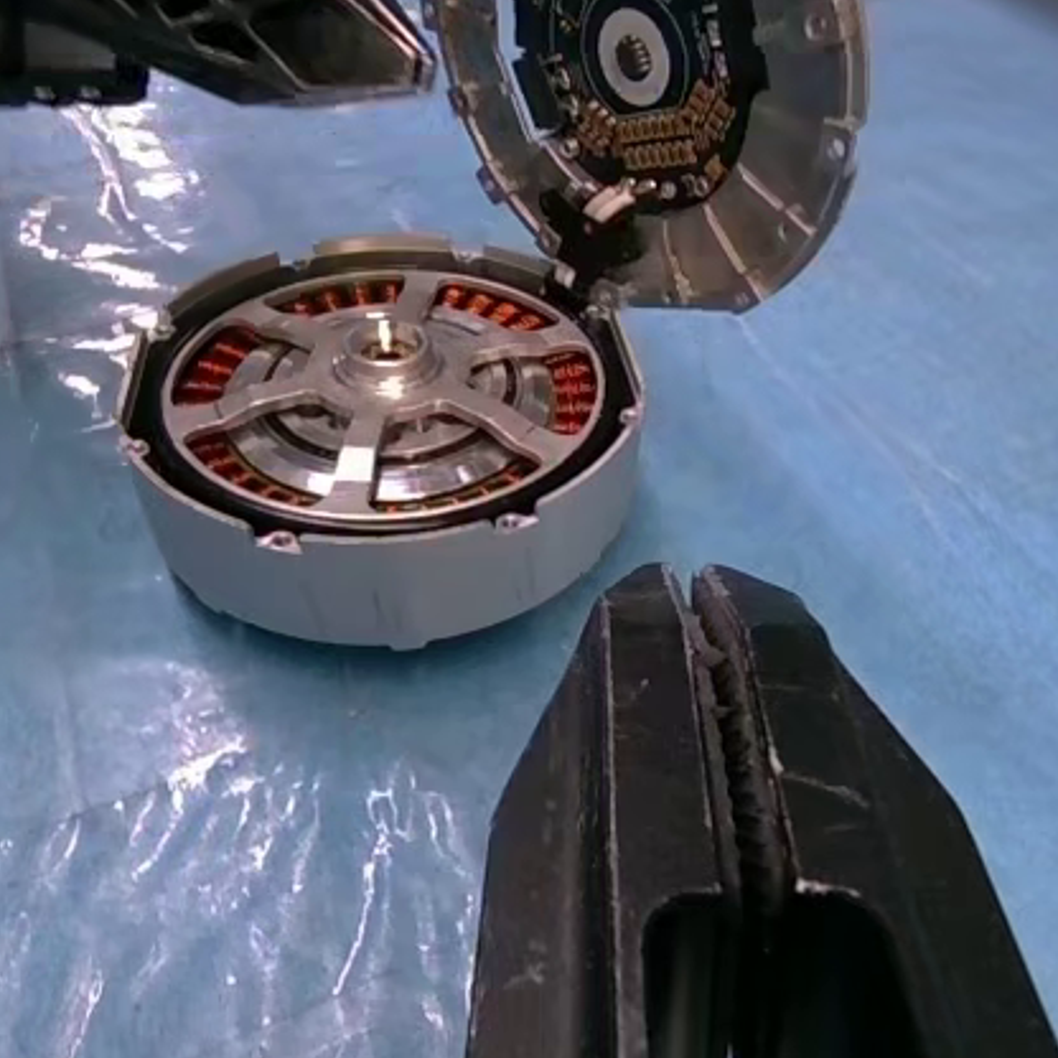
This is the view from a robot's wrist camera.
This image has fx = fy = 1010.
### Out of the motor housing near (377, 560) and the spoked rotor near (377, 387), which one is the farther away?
The spoked rotor is the farther one.

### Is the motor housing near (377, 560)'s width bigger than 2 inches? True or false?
true

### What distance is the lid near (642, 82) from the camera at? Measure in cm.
About 16.9 centimeters from the camera.

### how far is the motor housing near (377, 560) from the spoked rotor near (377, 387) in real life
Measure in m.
Best guess: 0.038 meters.

